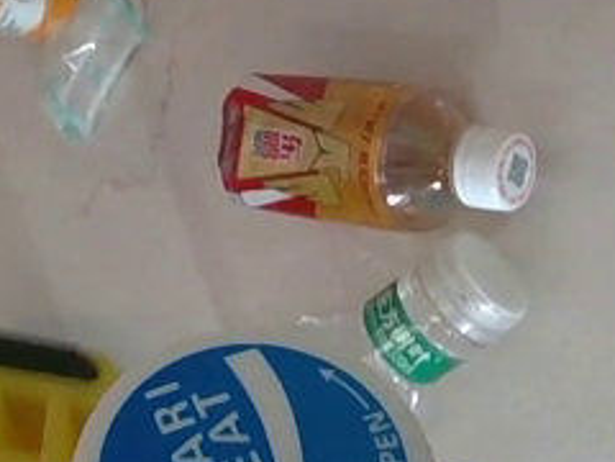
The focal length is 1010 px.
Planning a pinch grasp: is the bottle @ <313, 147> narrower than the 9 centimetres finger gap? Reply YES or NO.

YES

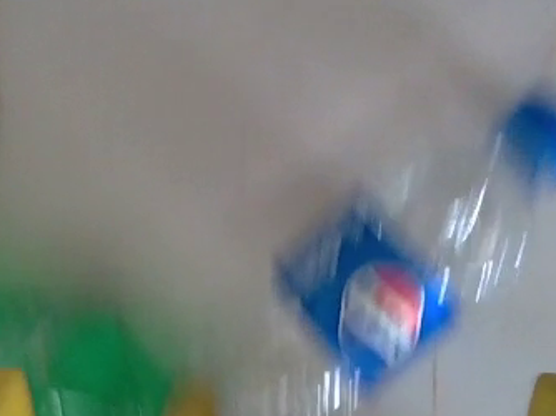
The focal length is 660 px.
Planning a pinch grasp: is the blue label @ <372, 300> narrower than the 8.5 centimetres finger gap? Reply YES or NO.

YES

